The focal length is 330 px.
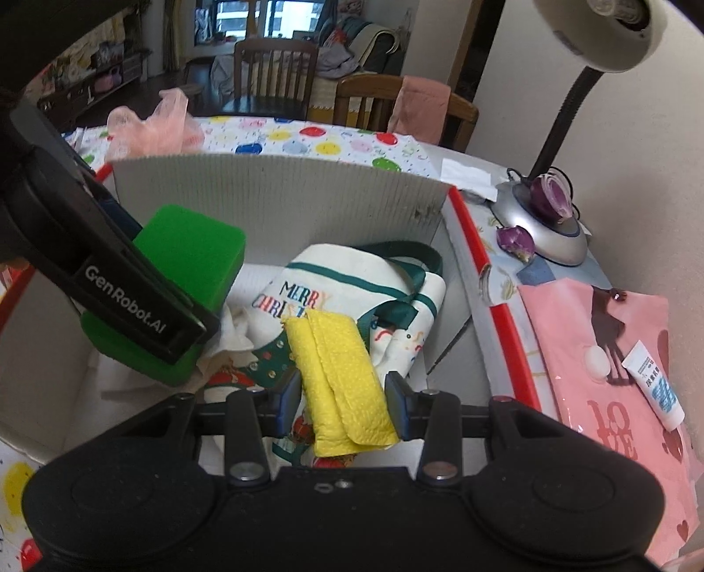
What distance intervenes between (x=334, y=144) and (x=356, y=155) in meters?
0.042

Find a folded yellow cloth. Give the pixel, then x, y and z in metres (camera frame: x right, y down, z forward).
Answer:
[339, 378], at (-0.003, 0.034, 0.142)

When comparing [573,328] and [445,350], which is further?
[573,328]

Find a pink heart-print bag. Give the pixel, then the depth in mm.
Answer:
[615, 378], 258 mm

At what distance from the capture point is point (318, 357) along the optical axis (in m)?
0.149

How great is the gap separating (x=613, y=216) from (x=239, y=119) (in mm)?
681

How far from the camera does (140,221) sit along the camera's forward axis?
0.239 m

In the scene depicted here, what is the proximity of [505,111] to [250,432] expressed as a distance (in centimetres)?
95.7

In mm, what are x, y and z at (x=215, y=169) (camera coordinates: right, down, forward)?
(-96, -96, 214)

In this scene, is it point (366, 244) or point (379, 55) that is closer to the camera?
point (366, 244)

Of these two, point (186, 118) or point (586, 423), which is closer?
point (586, 423)

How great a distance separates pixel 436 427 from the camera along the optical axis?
0.075 metres

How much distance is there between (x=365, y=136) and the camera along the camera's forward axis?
503 mm

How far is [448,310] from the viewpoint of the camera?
21.6 cm

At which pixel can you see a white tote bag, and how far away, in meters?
(352, 281), 0.216 meters

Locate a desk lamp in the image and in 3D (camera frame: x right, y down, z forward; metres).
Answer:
[550,219], at (0.278, -0.110, 0.375)

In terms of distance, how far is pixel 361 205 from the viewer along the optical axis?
9.55 inches

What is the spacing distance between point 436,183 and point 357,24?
3216 mm

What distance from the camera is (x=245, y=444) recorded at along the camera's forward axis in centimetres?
6.5

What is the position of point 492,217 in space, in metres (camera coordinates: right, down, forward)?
(0.203, -0.116, 0.414)

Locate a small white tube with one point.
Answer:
(656, 391)

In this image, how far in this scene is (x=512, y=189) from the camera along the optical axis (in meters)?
0.423
